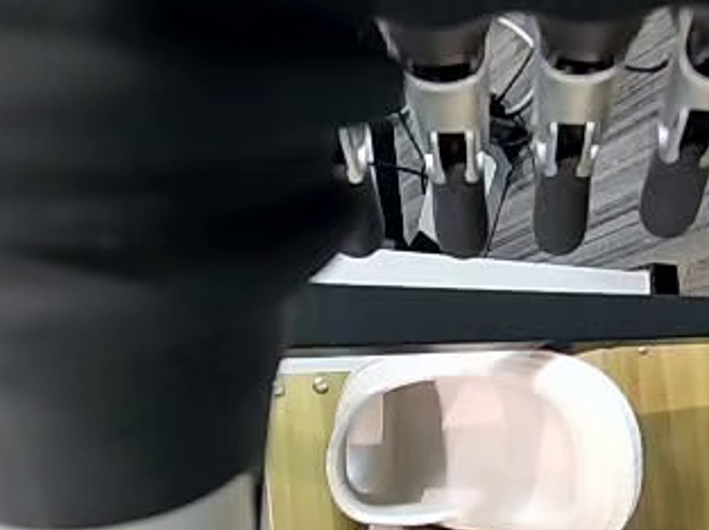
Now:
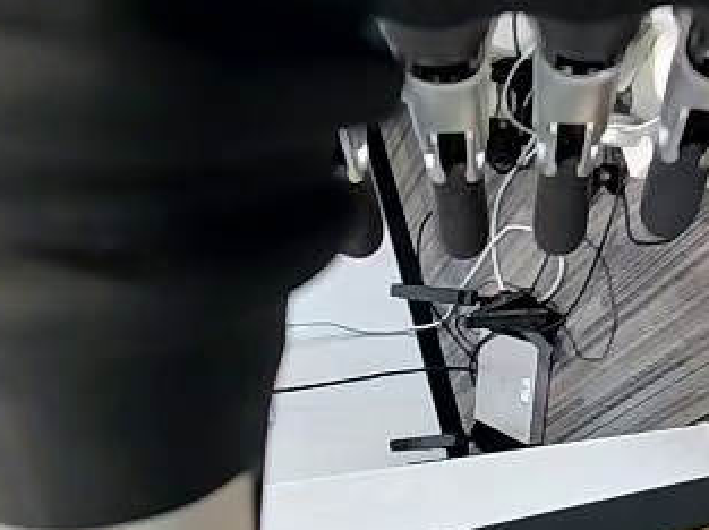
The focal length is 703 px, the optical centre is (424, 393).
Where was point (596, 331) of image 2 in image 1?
hidden
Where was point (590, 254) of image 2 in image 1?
hidden
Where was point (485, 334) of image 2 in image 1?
hidden
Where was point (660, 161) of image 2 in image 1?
on the gripper
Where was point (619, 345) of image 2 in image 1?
hidden
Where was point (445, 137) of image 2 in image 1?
on the gripper
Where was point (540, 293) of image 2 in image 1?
[512, 113]
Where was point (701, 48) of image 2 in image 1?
on the gripper
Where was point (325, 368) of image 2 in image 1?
hidden
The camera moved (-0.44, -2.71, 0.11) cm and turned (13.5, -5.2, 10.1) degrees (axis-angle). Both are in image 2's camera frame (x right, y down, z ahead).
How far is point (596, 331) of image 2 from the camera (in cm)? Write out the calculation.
Match in image 1: hidden, so can't triangulate
Depth by eye ≈ 90.8 cm
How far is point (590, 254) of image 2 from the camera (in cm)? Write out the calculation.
Match in image 1: hidden, so can't triangulate
Depth by eye ≈ 90.6 cm
